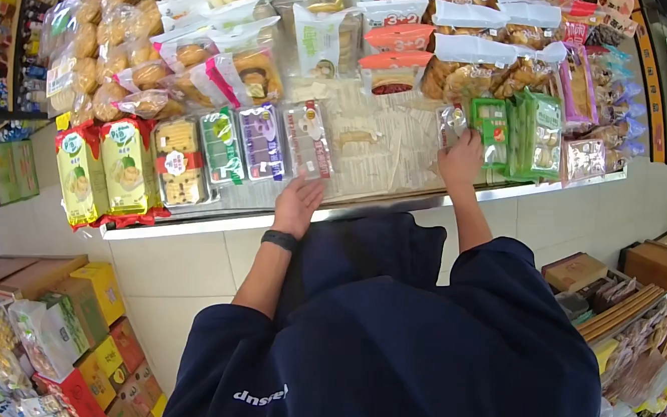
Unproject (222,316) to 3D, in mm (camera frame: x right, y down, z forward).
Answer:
(-157, 158, 405)

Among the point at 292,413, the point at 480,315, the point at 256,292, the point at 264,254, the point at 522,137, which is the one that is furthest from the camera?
the point at 522,137

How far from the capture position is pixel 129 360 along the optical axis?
4.723ft

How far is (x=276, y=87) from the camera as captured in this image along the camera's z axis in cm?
60.1

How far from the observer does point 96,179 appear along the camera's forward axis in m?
0.523

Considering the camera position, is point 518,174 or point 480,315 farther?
point 518,174

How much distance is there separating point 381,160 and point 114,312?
1.781 m

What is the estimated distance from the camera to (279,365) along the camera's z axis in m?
0.282

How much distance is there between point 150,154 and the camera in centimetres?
60.3

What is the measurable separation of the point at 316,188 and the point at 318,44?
30.1 centimetres

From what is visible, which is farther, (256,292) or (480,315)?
(256,292)

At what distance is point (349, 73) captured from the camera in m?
0.630

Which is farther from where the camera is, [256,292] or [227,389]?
[256,292]

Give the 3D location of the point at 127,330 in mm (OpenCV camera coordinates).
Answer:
(-1321, 817, 1565)

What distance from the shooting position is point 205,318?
1.340ft

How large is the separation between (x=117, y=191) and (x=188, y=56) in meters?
0.337

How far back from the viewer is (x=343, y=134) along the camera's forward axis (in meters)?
0.683

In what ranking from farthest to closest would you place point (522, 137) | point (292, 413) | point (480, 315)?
point (522, 137)
point (480, 315)
point (292, 413)

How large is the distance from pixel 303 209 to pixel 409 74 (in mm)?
356

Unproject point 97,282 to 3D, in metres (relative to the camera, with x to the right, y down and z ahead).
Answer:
(-1.340, 0.445, 1.347)

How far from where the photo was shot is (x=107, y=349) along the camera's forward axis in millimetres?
1295

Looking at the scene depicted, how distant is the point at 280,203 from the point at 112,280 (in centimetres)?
162.7

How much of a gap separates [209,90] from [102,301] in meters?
1.554
